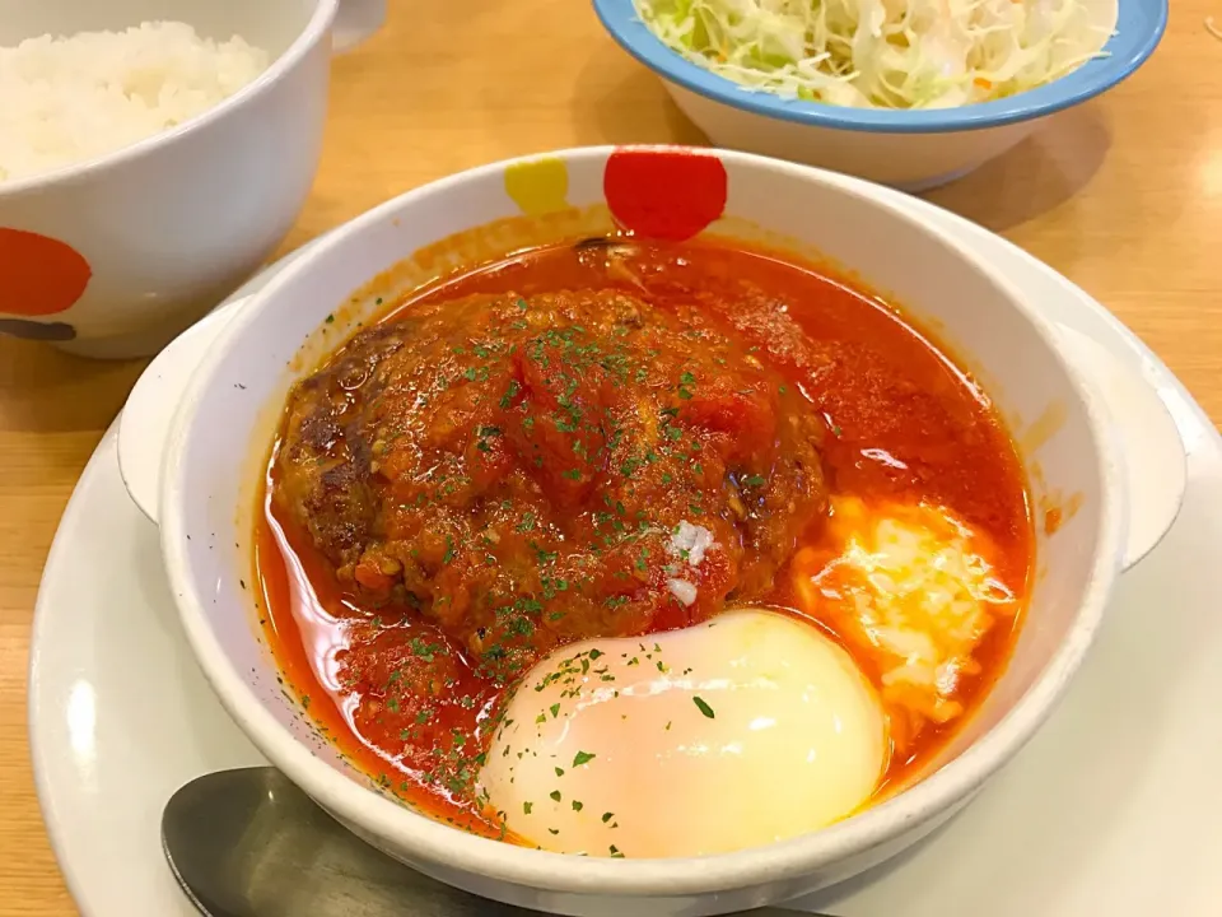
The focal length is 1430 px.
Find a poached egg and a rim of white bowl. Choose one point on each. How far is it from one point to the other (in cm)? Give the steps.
Poached egg: pixel (685, 740), depth ~ 24.0 cm
Rim of white bowl: pixel (642, 873), depth ~ 19.6 cm
Difference across the image ~ 1.2 cm
Depth difference = 24.0 - 19.6 = 4.4 cm
Total distance = sqrt(difference across the image**2 + depth difference**2) = sqrt(1.2**2 + 4.4**2) = 4.6 cm
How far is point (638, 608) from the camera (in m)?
0.251
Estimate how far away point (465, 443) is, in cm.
26.1
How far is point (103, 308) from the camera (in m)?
0.305
